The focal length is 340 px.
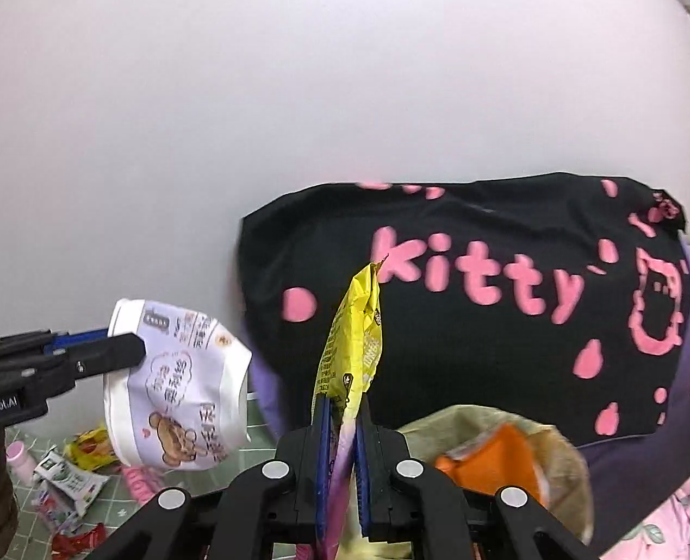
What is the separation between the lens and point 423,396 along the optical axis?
327 mm

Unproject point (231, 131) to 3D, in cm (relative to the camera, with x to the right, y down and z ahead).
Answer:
(-13.2, -18.0, 35.6)

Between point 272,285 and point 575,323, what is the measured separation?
1.270 feet

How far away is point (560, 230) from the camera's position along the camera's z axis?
1.329ft

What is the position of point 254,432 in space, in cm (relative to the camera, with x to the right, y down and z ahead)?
(-11.9, 19.7, 39.5)

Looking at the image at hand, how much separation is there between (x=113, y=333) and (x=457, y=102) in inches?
18.53

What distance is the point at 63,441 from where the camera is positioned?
1.269 feet

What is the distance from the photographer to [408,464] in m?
0.07

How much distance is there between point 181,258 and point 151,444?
0.28 metres

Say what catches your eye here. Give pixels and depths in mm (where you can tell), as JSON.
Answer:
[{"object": "milk carton", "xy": [68, 478]}, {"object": "orange packet", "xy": [496, 445], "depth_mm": 266}, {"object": "yellowish trash bag", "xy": [567, 461], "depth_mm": 218}]

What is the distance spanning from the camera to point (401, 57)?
37.1cm

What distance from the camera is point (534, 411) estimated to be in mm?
378

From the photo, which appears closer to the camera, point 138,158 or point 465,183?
point 138,158

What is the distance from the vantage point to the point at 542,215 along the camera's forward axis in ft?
1.38

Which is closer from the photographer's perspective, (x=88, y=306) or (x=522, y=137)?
(x=88, y=306)

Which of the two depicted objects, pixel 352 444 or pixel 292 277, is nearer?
pixel 352 444

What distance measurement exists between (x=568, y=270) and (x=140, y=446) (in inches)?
18.55

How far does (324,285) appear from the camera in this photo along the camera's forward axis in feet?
1.14
